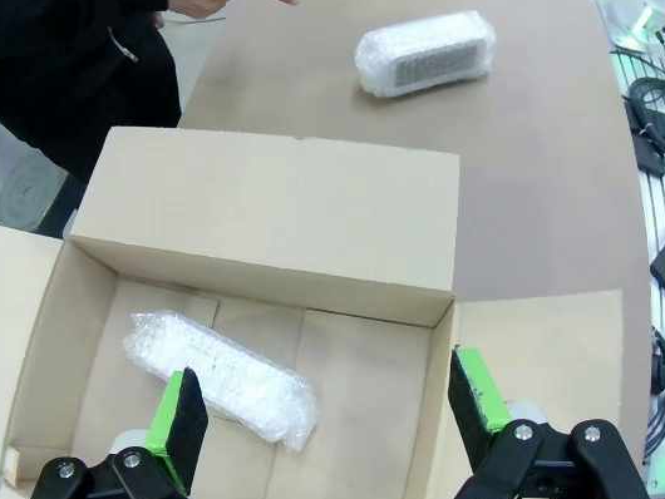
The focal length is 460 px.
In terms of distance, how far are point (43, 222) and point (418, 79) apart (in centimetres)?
110.1

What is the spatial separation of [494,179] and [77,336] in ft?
1.576

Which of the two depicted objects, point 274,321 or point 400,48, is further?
point 400,48

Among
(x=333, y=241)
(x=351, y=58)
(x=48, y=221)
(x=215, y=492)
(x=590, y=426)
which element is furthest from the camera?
(x=48, y=221)

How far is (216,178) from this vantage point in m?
0.383

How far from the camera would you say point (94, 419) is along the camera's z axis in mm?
410

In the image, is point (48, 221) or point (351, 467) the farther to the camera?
point (48, 221)

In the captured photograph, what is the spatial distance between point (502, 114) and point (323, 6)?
315mm

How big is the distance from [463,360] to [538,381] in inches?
7.25

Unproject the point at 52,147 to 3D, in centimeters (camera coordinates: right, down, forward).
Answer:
(-46.9, -17.2, 64.6)

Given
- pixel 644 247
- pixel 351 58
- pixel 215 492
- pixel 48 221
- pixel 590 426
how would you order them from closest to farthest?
pixel 590 426
pixel 215 492
pixel 644 247
pixel 351 58
pixel 48 221

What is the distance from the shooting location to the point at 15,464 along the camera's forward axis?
297mm

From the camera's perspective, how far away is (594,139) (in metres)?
0.501

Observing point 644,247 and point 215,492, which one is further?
point 644,247

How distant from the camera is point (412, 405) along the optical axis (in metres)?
0.402

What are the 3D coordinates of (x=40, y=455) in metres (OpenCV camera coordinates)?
(-0.286, 0.208, 0.351)

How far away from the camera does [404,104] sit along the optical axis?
1.753ft

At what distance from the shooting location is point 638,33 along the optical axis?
2.397 feet

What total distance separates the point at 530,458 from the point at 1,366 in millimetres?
427

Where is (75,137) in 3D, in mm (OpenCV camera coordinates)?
(-424, -187, 653)

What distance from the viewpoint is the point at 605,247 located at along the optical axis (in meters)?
0.448

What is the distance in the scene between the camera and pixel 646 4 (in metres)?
0.666

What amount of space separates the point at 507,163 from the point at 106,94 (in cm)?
61.4
